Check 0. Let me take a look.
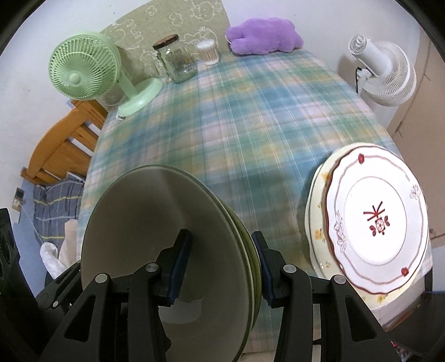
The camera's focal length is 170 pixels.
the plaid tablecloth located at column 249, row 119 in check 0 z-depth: 29.4 cm
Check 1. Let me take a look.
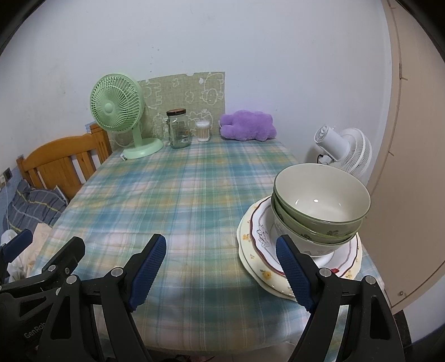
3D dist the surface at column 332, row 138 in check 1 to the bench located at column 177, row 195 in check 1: 62.3 cm
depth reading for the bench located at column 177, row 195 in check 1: 38.8 cm
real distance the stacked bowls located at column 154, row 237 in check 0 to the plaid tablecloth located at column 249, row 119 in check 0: 25.4 cm
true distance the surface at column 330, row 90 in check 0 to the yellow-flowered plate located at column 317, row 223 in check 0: 30.7 cm
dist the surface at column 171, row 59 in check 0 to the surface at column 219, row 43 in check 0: 20.2 cm
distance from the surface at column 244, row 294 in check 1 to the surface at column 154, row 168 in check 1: 43.2 cm
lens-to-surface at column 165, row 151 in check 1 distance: 61.4 cm
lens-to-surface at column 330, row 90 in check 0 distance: 28.4 cm
